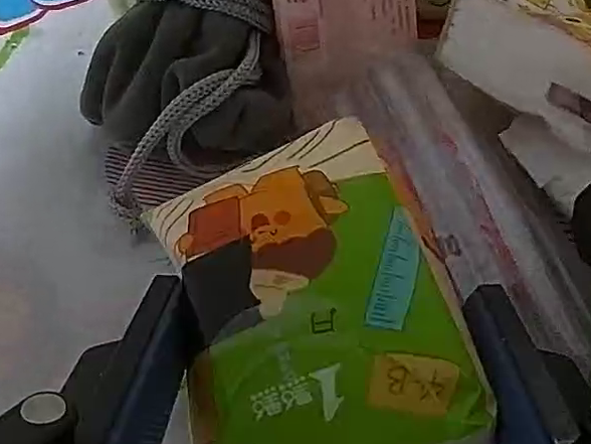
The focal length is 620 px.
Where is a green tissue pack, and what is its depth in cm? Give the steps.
Pixel: (333, 344)
Opposite edges: (192, 364), (448, 280)
Size in the image = sqrt((448 - 192)^2 + (364 - 280)^2) = 269 px
Physical size ≈ 4.7 cm
Distance = focal length * physical size / size in the image = 620 * 4.7 / 269 = 10.8 cm
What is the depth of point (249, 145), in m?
0.164
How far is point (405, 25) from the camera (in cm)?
17.0
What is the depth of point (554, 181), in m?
0.140
